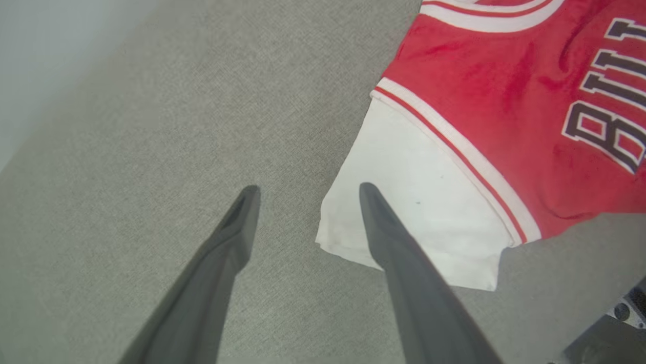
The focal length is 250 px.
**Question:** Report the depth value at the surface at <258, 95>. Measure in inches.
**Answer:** About 8.6 in.

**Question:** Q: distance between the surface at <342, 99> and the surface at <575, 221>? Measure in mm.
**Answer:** 195 mm

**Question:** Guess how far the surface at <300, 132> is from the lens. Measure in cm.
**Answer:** Maybe 21.0 cm.

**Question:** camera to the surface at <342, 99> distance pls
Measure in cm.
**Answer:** The surface at <342, 99> sits about 20.7 cm away.

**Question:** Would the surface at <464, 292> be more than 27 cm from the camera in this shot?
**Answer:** No.

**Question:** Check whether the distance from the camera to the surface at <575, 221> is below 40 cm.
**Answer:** Yes.

